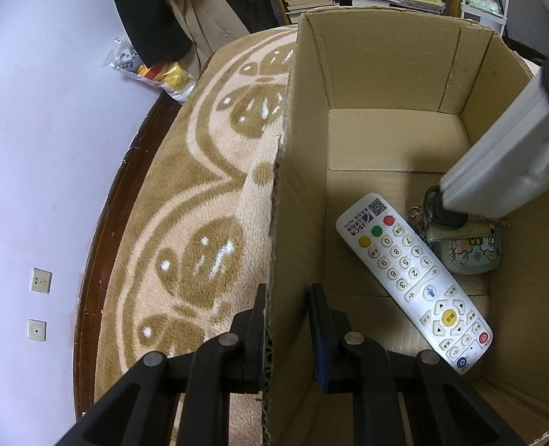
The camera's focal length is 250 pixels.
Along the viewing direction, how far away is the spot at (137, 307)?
23.9 centimetres

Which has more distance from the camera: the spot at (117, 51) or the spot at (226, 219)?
the spot at (117, 51)

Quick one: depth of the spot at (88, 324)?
78.7 centimetres

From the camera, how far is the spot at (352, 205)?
18.3 centimetres

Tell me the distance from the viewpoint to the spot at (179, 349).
20.5 centimetres

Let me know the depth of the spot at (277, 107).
26.2 centimetres

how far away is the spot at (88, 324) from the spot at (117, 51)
110.6 centimetres

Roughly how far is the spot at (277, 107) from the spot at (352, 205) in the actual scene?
15.3 centimetres

